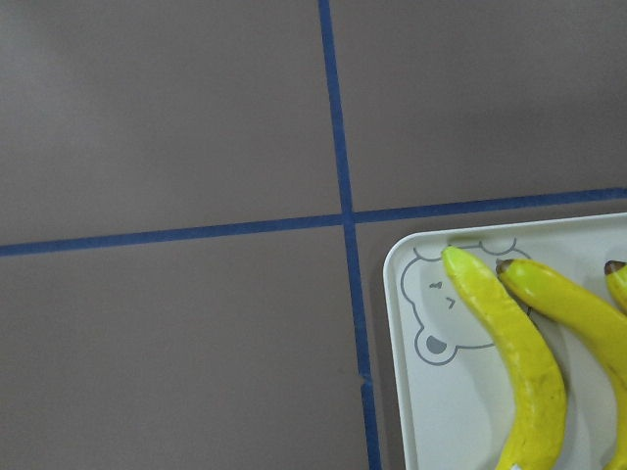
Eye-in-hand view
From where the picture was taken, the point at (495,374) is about 37.4cm away.
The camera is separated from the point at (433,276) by 38.0cm.
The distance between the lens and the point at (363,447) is 37.1cm.
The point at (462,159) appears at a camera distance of 38.8cm.
